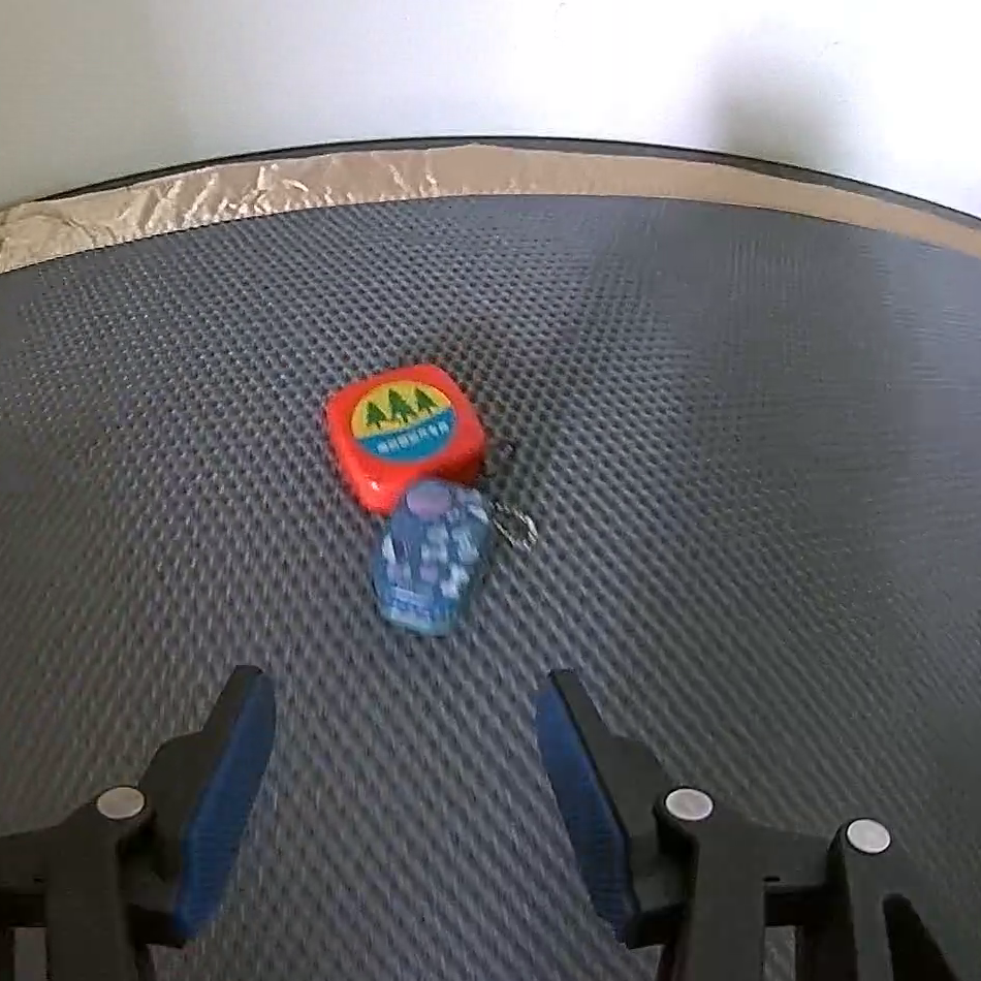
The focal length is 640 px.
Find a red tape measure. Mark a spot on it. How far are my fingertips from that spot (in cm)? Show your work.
Where the fingertips would meet: pixel (405, 670), depth ≈ 13.1 cm
Red tape measure: pixel (403, 429), depth ≈ 20.5 cm
Forward = object depth - fingertip depth = 20.5 - 13.1 = 7.4 cm
Right of the fingertips ≈ -0.1 cm
Down from the fingertips ≈ -5.9 cm
Straight-line distance = √(forward² + right² + down²) = √(7.4² + (-0.1)² + (-5.9)²) = 9.5 cm
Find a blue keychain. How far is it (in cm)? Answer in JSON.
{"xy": [431, 561], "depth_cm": 18.1}
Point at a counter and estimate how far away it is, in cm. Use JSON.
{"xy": [103, 204], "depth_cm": 32.6}
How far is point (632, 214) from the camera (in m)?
0.318
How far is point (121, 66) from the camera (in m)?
0.277
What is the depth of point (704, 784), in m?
0.172
